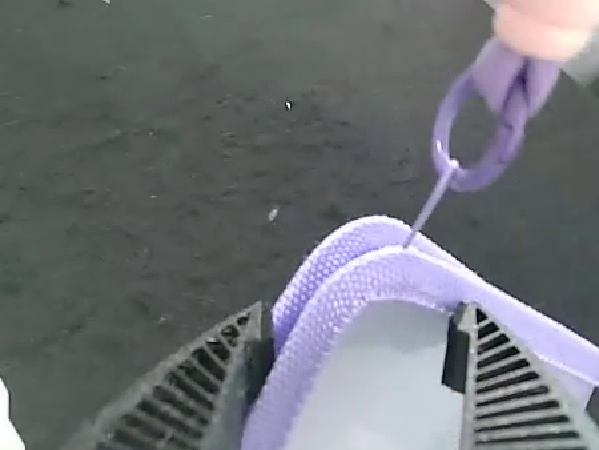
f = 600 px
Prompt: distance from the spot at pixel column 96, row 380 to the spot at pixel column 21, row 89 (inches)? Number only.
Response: 8.6

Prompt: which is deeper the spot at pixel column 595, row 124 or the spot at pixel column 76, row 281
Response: spot at pixel column 595, row 124

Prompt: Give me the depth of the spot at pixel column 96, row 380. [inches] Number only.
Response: 11.7

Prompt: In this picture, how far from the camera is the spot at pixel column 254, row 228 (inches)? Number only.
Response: 14.4

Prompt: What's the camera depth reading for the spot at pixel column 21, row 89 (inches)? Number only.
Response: 16.1

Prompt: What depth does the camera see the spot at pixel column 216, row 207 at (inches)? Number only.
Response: 14.6

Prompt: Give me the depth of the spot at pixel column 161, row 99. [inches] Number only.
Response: 16.6

